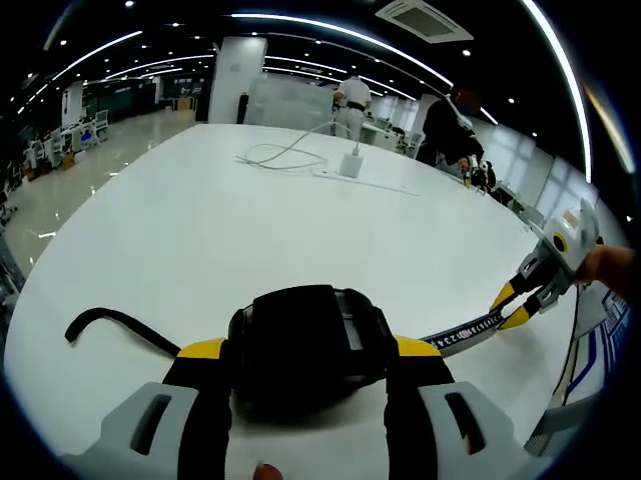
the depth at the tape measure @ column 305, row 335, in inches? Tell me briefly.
About 3.0 in from the camera.
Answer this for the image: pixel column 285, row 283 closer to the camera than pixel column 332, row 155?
yes
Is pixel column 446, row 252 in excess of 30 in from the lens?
no
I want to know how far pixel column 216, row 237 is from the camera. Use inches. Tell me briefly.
Pixel column 216, row 237 sits about 8.9 in away.
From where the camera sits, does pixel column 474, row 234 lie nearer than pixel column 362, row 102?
yes
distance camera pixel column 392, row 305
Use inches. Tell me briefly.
I'd say 8.1 in.
